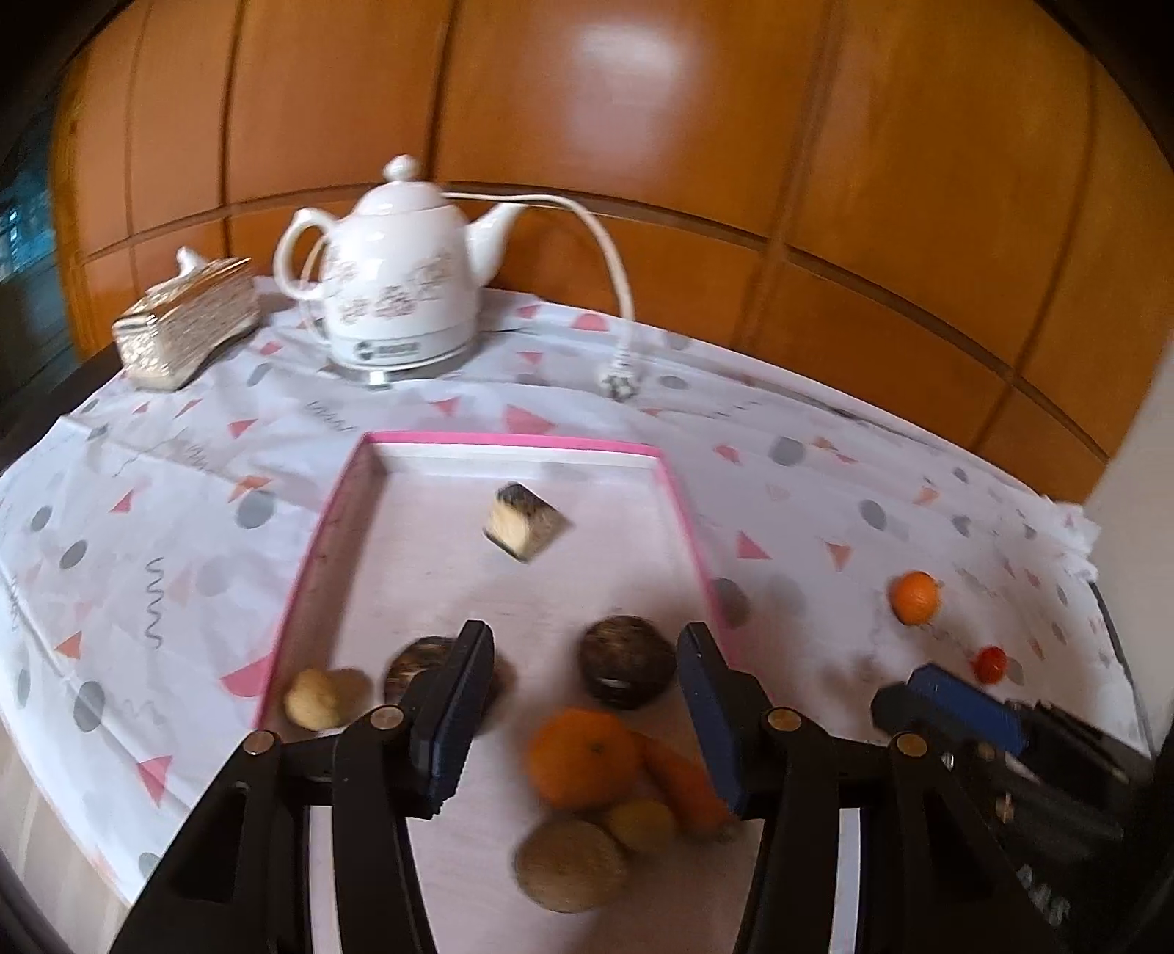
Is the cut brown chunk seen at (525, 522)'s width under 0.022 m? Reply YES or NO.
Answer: NO
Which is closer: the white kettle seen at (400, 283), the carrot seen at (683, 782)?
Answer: Going with the carrot.
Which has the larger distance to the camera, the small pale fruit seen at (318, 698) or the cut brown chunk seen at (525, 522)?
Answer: The cut brown chunk, by depth.
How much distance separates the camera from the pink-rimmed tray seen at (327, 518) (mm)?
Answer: It's 198 mm away.
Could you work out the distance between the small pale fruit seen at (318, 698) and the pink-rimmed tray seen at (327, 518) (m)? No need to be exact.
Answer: Somewhere around 0.09 m.
